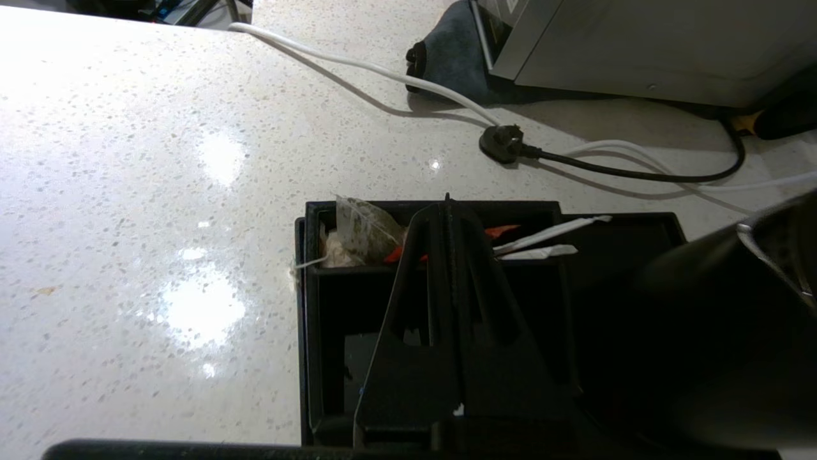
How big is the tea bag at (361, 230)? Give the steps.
Real size ≈ 3.6 cm
Edge pixels: (336, 217), (394, 248)
Apparent size = √((394 − 336)² + (248 − 217)²) = 66 px
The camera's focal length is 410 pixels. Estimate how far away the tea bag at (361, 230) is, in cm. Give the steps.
Distance from the camera = focal length × real size ÷ apparent size = 410 × 3.6 ÷ 66 = 22.4 cm
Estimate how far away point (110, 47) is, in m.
0.338
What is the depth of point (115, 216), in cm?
28.2
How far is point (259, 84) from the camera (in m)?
0.354
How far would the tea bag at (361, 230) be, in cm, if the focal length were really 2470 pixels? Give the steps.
Distance from the camera = focal length × real size ÷ apparent size = 2470 × 3.6 ÷ 66 = 134.7 cm
